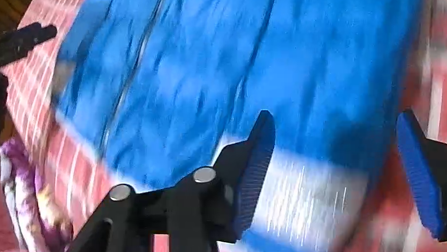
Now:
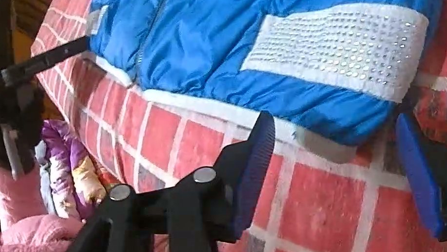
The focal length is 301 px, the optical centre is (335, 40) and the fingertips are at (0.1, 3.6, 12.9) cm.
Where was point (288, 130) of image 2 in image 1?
[244, 248]
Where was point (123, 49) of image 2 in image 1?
[89, 125]
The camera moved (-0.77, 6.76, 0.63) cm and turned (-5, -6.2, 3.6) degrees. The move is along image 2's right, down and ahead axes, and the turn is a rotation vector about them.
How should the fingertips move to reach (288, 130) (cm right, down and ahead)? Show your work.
Same point in image 1: (244, 248)
Lens distortion: too large to triangulate
Depth: about 13.7 cm
Right of the camera: about -2.2 cm
Down from the camera: about 4.3 cm
Offset = (right, down, depth) - fingertips = (-2.2, 4.3, 13.7) - (0.1, 3.6, 12.9) = (-2.3, 0.7, 0.8) cm
Is that point where the fingertips would close? maybe
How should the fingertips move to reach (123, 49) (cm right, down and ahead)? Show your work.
Same point in image 1: (89, 125)
Lens distortion: too large to triangulate
Depth: about 22.1 cm
Right of the camera: about -19.0 cm
Down from the camera: about 0.8 cm
Offset = (right, down, depth) - fingertips = (-19.0, 0.8, 22.1) - (0.1, 3.6, 12.9) = (-19.1, -2.8, 9.2) cm
Is that point where the fingertips would close? no
